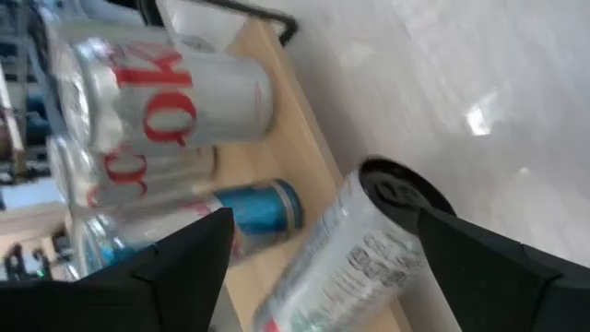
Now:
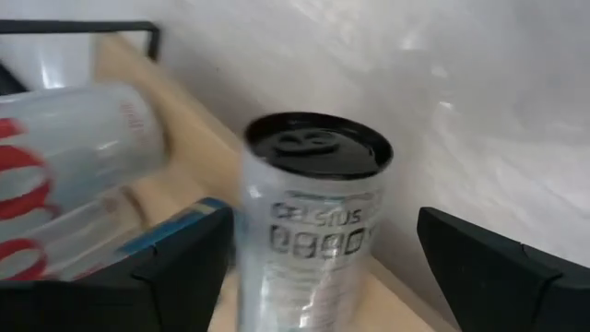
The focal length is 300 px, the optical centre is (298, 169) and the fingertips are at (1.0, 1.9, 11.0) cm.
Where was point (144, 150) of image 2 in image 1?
[254, 125]
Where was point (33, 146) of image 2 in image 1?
[194, 99]
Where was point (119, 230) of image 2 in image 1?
[191, 169]
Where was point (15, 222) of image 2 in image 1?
[154, 144]
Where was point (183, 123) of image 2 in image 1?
[291, 115]
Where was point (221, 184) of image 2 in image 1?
[294, 173]
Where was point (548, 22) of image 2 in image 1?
out of view
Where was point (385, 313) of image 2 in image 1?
out of view
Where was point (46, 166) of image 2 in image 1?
[196, 117]
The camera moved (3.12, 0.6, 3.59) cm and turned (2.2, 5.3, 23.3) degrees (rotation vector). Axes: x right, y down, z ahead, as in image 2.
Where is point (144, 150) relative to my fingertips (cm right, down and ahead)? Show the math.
Match in image 1: (254, 125)
Lens distortion: small
With the camera's turn undone = (254, 125) rotated by (-2.2, -5.3, -23.3) degrees = (214, 163)
Disparity in x = 214 - 144 = 70 px
Pixels from centre = 214 - 298 = -84 px
Depth = (focal length × move right - pixels from centre × move ahead) / disparity = (300 × 3.12 - (-84) × 3.59) / 70 = (936 - (-301.56)) / 70 = 1237.56 / 70 = 17.7 cm
Right of the camera = (x - centre x) × depth / focal length = (144 - 298) × 17.7 / 300 = -9.1 cm
Down from the camera = (y - centre y) × depth / focal length = (150 - 169) × 17.7 / 300 = -1.1 cm
Offset = (right, down, depth) - fingertips = (-9.1, -1.1, 17.7) - (1.0, 1.9, 11.0) = (-10.1, -3.0, 6.7) cm
Between the fingers? no
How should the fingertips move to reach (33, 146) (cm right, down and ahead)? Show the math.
Match in image 1: (194, 99)
Lens distortion: small
With the camera's turn undone = (194, 99) rotated by (-2.2, -5.3, -23.3) degrees = (145, 162)
Disparity in x = 145 - 33 = 112 px
Pixels from centre = 145 - 298 = -153 px
Depth = (focal length × move right - pixels from centre × move ahead) / disparity = (300 × 3.12 - (-153) × 3.59) / 112 = (936 - (-549.27)) / 112 = 1485.27 / 112 = 13.3 cm
Right of the camera = (x - centre x) × depth / focal length = (33 - 298) × 13.3 / 300 = -11.7 cm
Down from the camera = (y - centre y) × depth / focal length = (146 - 169) × 13.3 / 300 = -1.0 cm
Offset = (right, down, depth) - fingertips = (-11.7, -1.0, 13.3) - (1.0, 1.9, 11.0) = (-12.7, -2.9, 2.3) cm
Between the fingers? no
